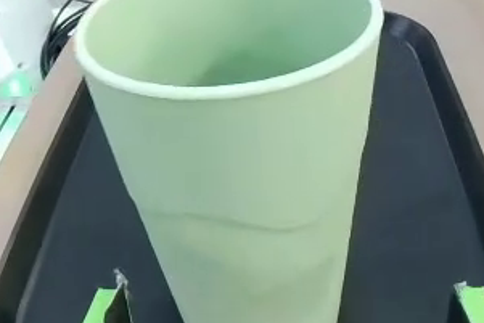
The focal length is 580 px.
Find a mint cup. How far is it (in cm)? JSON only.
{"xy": [229, 66], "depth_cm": 21.2}
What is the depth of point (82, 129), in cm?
38.3
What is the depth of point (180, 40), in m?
0.200
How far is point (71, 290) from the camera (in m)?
0.281
